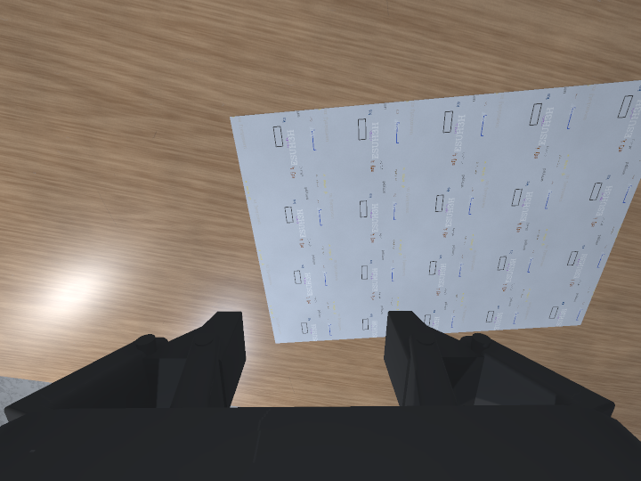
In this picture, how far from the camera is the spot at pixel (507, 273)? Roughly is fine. 25 centimetres.
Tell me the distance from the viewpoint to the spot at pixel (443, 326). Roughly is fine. 28 centimetres.
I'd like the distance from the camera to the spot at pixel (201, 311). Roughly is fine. 27 centimetres.
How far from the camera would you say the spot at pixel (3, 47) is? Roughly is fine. 18 centimetres.
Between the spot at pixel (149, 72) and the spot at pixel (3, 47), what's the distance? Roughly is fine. 9 centimetres.
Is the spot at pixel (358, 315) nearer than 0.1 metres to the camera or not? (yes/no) No.
